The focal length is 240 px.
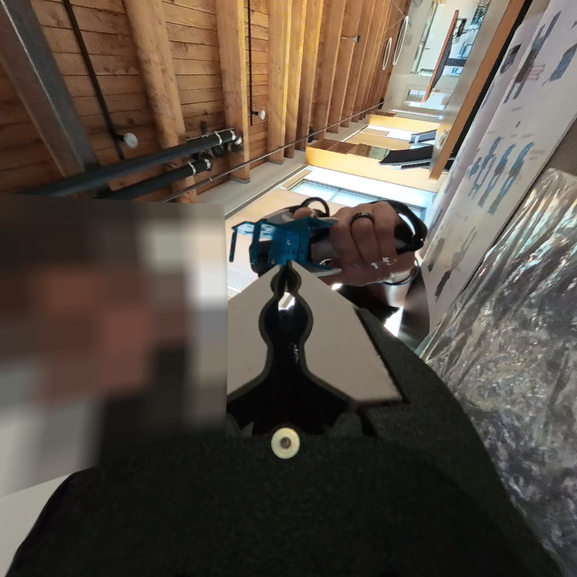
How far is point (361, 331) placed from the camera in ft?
0.280

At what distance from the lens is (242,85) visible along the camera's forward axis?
3129 millimetres

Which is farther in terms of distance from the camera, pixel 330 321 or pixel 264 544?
pixel 330 321

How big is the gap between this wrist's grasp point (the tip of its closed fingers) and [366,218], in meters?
0.130

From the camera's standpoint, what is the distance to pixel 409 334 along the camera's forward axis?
31.7 cm

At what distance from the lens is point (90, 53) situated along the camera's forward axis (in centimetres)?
196.4

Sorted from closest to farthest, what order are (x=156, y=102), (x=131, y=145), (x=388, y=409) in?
1. (x=388, y=409)
2. (x=131, y=145)
3. (x=156, y=102)

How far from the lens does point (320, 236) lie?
0.845 feet

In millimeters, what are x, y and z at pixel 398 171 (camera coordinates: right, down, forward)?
(1913, -2049, 4227)

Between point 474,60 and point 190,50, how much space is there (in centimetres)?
310.7

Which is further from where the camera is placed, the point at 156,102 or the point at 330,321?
the point at 156,102

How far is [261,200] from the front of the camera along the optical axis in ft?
12.157

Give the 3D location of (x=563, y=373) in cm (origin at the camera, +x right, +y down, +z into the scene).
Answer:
(9.7, 3.0, 8.6)

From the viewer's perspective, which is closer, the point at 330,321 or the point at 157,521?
the point at 157,521

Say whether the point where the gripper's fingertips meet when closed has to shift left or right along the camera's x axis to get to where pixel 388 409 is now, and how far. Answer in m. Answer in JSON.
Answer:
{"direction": "right", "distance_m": 0.026}

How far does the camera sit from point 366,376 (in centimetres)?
7.0

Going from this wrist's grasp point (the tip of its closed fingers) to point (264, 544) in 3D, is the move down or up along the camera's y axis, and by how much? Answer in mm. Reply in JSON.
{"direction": "down", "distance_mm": 56}

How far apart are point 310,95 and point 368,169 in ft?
6.134

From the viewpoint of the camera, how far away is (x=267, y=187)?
3.890 metres

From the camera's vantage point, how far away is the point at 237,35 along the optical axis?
110.49 inches

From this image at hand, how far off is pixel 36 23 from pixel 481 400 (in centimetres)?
258.5

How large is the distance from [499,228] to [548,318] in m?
0.106

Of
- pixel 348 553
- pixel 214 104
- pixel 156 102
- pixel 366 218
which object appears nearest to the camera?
pixel 348 553

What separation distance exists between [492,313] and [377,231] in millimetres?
123

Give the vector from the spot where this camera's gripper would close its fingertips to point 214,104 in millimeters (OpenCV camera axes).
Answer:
(-983, -2445, 3077)

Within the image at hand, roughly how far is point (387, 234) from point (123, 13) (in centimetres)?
328.1

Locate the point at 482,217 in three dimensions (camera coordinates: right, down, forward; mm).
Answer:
(176, -64, 220)
